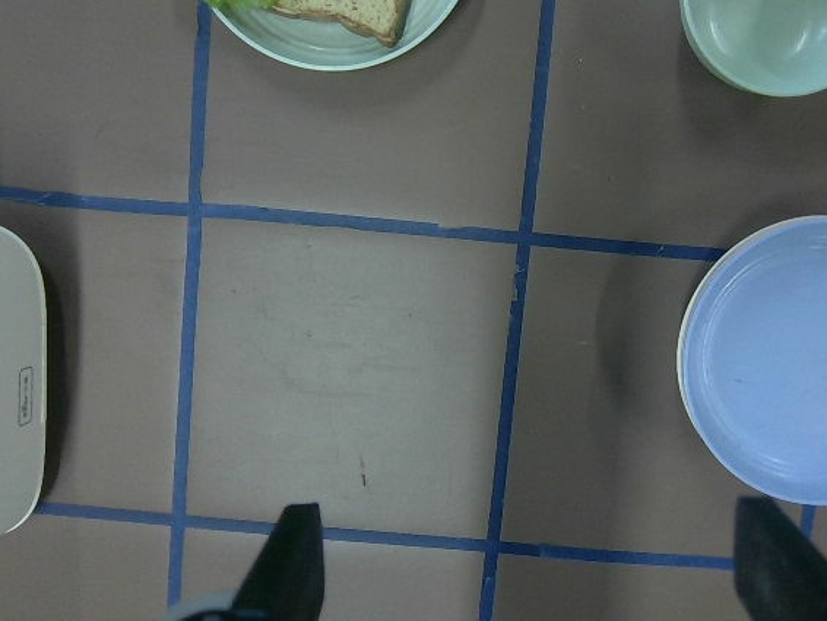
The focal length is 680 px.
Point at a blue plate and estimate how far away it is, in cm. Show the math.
Pixel: (807, 339)
Edges: (806, 218), (806, 503)
Size in the image = 503 - 218 = 285 px
Physical size ≈ 20.3 cm
Distance = focal length × physical size / size in the image = 680 × 20.3 / 285 = 48.4 cm
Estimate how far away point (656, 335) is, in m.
0.509
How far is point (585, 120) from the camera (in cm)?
49.2
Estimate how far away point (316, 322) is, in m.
0.504
